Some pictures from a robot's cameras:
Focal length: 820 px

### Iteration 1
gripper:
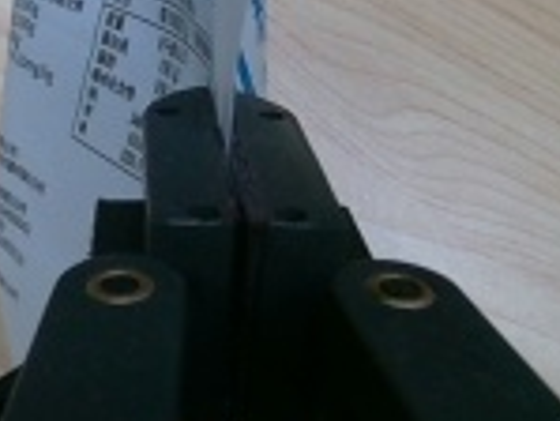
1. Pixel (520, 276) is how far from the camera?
I'd say 255 millimetres.
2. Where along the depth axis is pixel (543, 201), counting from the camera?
It's roughly 262 millimetres from the lens.
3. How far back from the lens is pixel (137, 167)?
The camera is 133 millimetres from pixel (137, 167).

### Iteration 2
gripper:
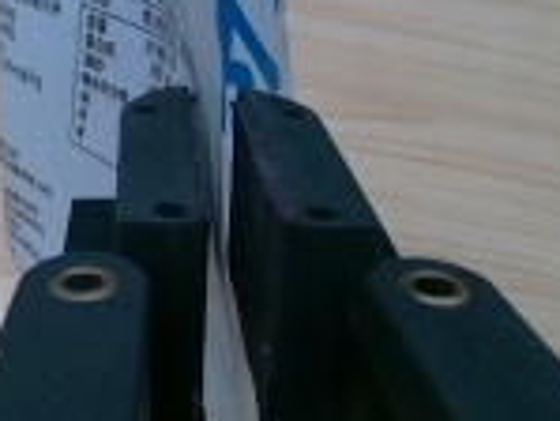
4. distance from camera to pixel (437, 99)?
The depth is 297 millimetres.
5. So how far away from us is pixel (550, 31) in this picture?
Approximately 334 millimetres.
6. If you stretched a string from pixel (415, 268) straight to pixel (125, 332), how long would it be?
Roughly 27 millimetres.

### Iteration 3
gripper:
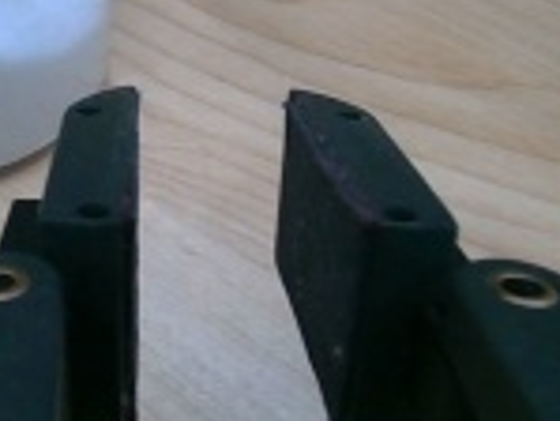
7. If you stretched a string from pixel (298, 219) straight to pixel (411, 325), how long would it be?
approx 22 millimetres
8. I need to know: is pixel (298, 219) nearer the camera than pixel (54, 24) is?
Yes
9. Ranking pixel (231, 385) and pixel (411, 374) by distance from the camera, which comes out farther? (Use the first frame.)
Probably pixel (231, 385).
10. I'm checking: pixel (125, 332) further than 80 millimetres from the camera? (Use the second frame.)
No
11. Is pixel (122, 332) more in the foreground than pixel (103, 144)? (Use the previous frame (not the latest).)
Yes
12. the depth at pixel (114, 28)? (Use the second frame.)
It's roughly 120 millimetres from the lens.
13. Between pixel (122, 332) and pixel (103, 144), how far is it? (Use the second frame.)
Best guess: 73 millimetres.
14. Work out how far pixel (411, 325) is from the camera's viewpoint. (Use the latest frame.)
81 millimetres.
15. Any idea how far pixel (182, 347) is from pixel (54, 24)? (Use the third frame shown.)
It's about 62 millimetres.
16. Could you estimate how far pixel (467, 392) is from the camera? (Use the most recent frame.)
Depth: 71 millimetres.
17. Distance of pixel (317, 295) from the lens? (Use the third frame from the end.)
Somewhere near 82 millimetres.
